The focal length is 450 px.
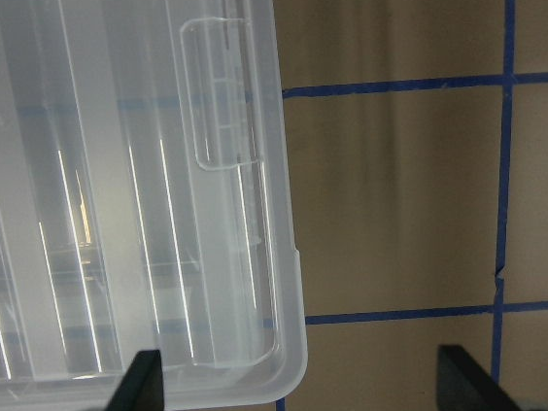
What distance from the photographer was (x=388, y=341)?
1.636ft

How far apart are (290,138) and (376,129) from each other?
3.38 inches

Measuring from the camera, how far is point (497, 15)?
429mm

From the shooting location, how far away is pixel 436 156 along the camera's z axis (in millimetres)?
457

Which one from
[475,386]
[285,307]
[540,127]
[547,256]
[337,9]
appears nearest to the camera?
[475,386]

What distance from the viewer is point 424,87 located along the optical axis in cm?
44.2

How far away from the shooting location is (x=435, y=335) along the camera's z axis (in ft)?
1.64

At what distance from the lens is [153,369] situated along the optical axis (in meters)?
0.14

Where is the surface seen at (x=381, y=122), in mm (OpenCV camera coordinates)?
(106, -82, 448)

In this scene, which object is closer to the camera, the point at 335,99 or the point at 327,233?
the point at 335,99

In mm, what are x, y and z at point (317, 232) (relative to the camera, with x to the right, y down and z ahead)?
(45, 28, 470)

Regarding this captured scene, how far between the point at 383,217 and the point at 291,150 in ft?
0.39

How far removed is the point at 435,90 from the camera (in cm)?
44.3

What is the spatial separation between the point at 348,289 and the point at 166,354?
0.20 metres

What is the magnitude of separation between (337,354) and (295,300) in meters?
0.23

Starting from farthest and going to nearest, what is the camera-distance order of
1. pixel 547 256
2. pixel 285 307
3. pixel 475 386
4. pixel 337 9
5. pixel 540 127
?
pixel 547 256 → pixel 540 127 → pixel 337 9 → pixel 285 307 → pixel 475 386

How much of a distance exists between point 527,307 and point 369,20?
1.131 ft

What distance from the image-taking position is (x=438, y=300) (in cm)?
49.0

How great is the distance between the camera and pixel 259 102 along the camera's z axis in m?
0.27

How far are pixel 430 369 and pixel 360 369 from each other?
0.08 metres

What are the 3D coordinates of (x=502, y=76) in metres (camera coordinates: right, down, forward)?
(0.223, -0.126, 0.441)

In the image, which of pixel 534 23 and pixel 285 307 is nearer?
pixel 285 307

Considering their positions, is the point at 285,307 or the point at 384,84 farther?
the point at 384,84
